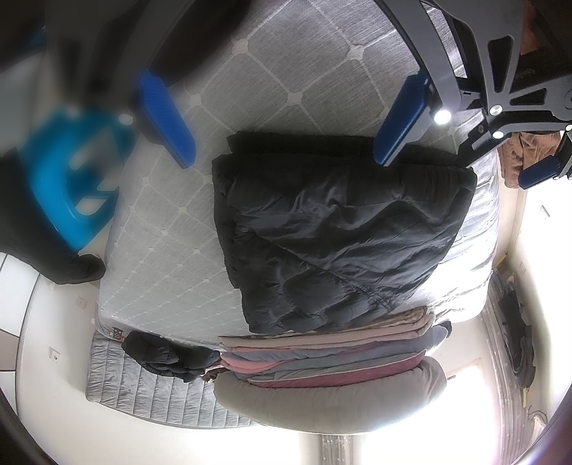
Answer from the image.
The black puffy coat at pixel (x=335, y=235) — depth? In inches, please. Roughly 7.7 in
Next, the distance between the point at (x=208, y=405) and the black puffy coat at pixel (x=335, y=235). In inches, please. Roughly 73.7 in
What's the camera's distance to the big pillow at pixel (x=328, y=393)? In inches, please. Roughly 23.2 in
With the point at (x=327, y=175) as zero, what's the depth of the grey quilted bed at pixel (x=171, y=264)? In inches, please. Roughly 9.6 in
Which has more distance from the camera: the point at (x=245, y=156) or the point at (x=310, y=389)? The point at (x=310, y=389)
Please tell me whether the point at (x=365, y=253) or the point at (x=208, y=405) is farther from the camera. The point at (x=208, y=405)
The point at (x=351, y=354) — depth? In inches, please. Roughly 26.6 in
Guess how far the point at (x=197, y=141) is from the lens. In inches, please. Roughly 8.6 in
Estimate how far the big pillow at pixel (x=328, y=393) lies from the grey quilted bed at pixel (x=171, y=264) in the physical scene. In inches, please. Roughly 25.7 in
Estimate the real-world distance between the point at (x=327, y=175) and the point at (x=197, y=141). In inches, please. Roughly 6.0 in
